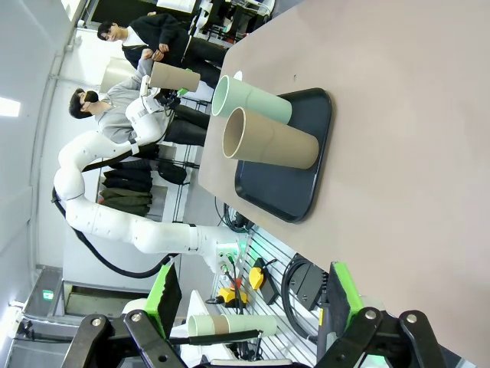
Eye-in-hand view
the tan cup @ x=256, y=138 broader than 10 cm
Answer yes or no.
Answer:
No
